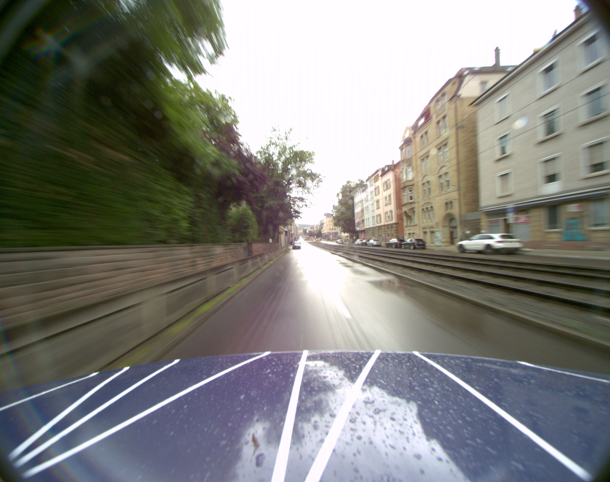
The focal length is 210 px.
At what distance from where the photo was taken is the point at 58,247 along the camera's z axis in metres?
4.26

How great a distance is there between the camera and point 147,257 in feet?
20.0

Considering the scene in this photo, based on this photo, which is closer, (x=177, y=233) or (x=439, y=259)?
(x=177, y=233)

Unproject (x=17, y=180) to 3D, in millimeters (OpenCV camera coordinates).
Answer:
(-4794, -1049, 3559)

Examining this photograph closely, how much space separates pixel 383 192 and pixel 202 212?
1720 inches

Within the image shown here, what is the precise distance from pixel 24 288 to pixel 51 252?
1036 mm

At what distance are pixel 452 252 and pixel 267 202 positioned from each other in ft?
66.6

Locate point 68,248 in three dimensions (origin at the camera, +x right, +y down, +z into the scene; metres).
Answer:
(-4.92, 0.10, 4.43)

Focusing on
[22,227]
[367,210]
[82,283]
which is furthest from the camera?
[367,210]

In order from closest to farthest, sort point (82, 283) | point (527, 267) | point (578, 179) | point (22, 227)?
point (22, 227) < point (82, 283) < point (527, 267) < point (578, 179)

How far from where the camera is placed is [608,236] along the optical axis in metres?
13.0

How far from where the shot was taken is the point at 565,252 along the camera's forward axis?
49.2 feet

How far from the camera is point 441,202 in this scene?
2787 cm

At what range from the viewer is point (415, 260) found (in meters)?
15.3

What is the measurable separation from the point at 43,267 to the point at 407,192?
1518 inches

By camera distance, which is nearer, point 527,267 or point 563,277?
point 563,277

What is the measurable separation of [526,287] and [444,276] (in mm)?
2716

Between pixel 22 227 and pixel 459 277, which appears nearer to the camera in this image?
pixel 22 227

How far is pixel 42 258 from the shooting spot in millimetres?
3625

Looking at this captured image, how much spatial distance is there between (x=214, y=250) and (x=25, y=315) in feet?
24.5

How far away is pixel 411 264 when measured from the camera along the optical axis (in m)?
12.8

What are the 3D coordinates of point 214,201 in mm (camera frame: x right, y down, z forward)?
(-5002, -2266, 11709)

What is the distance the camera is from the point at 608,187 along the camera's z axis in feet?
41.6
